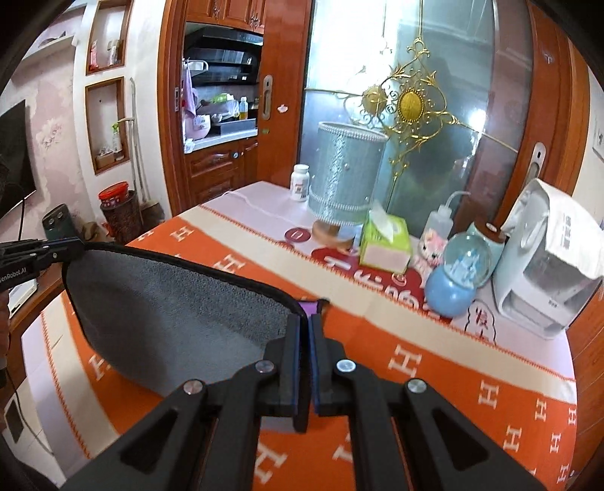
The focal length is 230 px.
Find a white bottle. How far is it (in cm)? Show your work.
Location: (301, 178)
Endpoints: (299, 164), (299, 201)
Size in the image = 201 − 164 = 37 px
Physical size ≈ 10.6 cm
Depth = focal length × physical size / size in the image = 230 × 10.6 / 37 = 65.9 cm
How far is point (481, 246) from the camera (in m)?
0.300
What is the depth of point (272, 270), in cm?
42.2
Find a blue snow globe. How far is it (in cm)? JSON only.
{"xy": [452, 285], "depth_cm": 34.1}
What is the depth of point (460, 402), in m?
0.233
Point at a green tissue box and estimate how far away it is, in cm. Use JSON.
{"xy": [384, 254], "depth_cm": 43.0}
